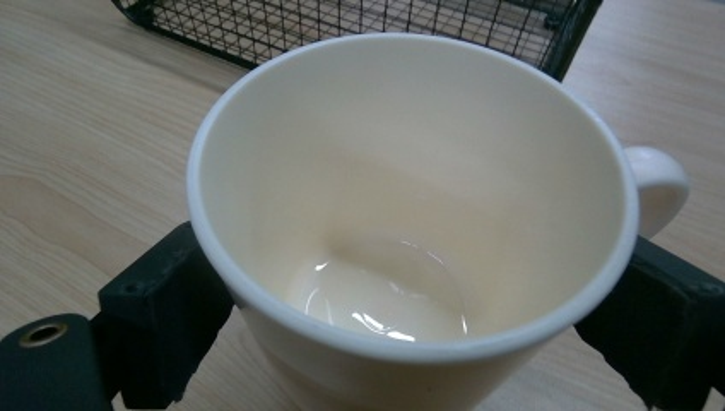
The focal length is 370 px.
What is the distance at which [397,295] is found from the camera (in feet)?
0.45

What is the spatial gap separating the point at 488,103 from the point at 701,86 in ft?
0.96

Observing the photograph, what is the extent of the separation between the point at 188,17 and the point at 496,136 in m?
0.30

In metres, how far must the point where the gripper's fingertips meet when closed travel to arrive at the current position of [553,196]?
0.04

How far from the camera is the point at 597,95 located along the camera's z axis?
0.27m

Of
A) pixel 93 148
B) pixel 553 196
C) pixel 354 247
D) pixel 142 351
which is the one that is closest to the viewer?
pixel 142 351

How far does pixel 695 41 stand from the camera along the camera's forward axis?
0.31 m

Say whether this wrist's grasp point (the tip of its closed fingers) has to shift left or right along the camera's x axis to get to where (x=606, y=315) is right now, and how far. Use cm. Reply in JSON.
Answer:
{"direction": "right", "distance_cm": 3.9}

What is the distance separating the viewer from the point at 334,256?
144 millimetres

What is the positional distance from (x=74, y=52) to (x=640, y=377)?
0.37 metres

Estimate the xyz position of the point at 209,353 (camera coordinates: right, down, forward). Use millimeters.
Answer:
(-64, 63, 156)

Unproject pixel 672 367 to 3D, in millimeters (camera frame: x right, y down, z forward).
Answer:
(52, 27, 62)

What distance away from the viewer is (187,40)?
0.914 ft

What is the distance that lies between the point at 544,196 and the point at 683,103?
0.867ft

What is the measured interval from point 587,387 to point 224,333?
15.5 centimetres

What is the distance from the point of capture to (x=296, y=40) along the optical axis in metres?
0.29

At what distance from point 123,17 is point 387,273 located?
1.046 feet

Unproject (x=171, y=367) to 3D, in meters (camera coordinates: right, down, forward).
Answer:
(-0.034, 0.029, 0.065)

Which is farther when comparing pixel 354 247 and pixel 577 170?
pixel 354 247

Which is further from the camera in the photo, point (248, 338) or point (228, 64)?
point (228, 64)

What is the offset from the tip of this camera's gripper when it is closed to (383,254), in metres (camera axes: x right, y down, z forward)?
(0.000, 0.013, 0.032)

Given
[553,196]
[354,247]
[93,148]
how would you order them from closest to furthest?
[553,196] < [354,247] < [93,148]

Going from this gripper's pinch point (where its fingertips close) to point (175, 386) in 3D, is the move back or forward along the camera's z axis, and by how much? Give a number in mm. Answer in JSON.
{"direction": "back", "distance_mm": 46}

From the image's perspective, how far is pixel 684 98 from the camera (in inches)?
10.53

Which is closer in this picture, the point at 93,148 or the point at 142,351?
the point at 142,351

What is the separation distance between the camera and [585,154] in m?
0.08

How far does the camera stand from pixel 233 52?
0.28 m
